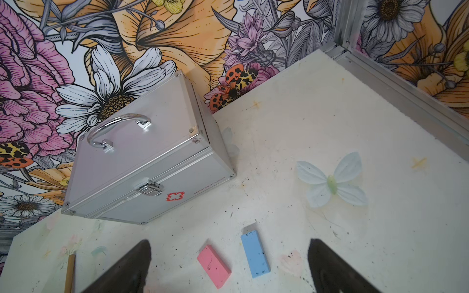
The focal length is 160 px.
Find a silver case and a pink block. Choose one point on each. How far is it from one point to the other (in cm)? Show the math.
Silver case: pixel (175, 154), depth ≈ 23.5 cm
Pink block: pixel (217, 270), depth ≈ 27.8 cm
Offset in the image plane ≈ 19.1 cm
Depth offset = 27.8 − 23.5 = 4.3 cm
Straight-line distance = √(offset in the image plane² + depth offset²) = √(19.1² + 4.3²) = 19.6 cm
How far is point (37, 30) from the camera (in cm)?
24.8
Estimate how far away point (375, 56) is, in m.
0.392
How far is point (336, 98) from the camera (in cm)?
34.5
